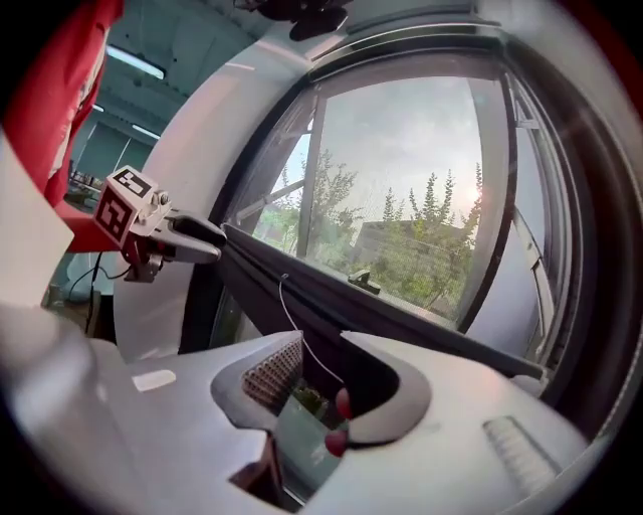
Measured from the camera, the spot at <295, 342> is 9.5 centimetres away.
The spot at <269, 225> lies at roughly 60.3 centimetres from the camera.
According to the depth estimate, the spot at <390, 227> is 45.3 centimetres from the camera.
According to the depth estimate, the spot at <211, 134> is 31.6 centimetres from the camera.
